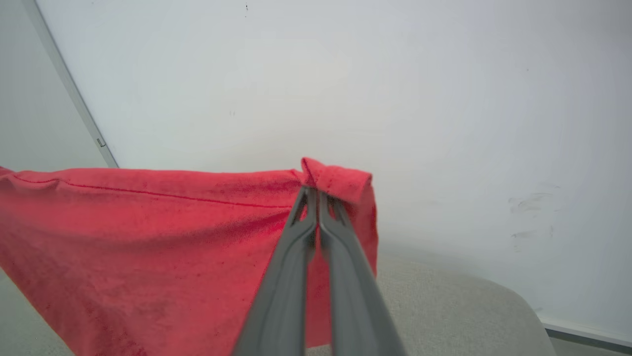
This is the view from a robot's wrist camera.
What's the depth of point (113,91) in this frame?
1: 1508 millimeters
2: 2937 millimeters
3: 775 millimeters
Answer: 3
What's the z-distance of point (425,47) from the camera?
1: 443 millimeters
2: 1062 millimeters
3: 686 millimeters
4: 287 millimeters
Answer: 1
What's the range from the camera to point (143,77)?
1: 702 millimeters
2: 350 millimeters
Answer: 1
